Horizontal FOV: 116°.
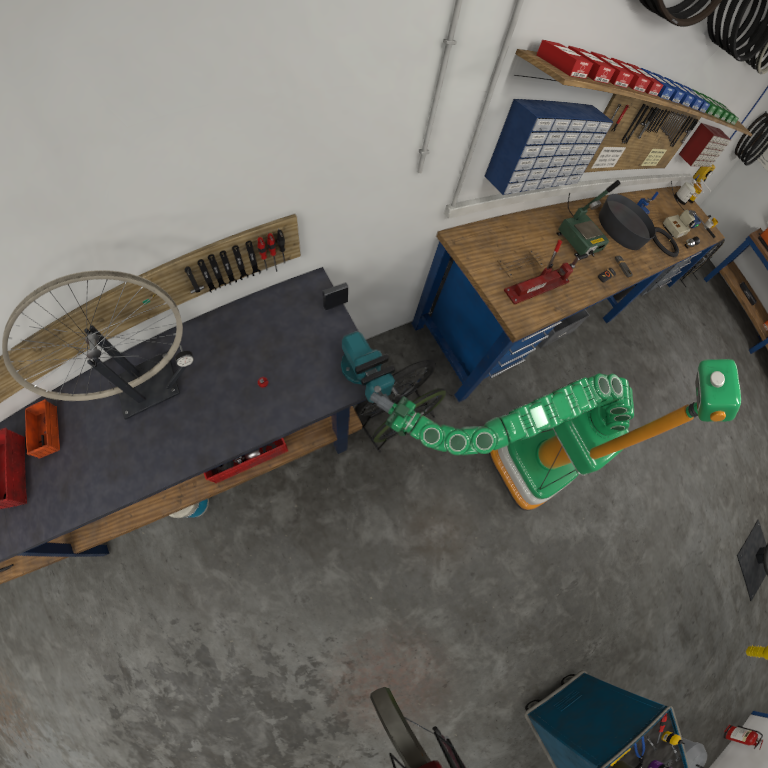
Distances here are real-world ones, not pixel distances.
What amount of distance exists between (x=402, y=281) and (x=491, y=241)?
53.5 centimetres

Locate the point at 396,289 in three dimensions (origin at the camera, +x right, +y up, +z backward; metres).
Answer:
(0.070, 0.528, -2.084)

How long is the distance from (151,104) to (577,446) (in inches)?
73.20

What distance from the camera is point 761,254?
2473 millimetres

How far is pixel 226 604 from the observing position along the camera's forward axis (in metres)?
1.764

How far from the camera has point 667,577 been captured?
79.96 inches

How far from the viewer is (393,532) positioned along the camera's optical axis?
2037mm

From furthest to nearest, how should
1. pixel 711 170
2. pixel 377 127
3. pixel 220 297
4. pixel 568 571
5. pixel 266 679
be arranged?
1. pixel 711 170
2. pixel 568 571
3. pixel 266 679
4. pixel 220 297
5. pixel 377 127

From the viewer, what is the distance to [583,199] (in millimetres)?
2060

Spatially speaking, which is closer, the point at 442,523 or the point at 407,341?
the point at 442,523

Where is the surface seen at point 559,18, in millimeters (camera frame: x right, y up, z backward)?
(610, 1271, -781)

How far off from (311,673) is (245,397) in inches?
63.09

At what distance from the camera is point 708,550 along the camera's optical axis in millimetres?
2125

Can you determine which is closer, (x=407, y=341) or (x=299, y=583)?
(x=299, y=583)

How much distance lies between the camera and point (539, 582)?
6.519 ft

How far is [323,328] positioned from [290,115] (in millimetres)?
814

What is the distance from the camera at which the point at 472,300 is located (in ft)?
6.311

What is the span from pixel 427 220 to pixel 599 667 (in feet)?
9.651

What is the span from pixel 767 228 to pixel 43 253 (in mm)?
5647

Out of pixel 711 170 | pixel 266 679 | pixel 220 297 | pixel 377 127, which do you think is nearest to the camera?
pixel 377 127

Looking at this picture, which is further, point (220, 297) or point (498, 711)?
point (498, 711)

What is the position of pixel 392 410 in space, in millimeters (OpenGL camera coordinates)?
(26, -82, -1176)

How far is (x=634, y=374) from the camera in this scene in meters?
2.641
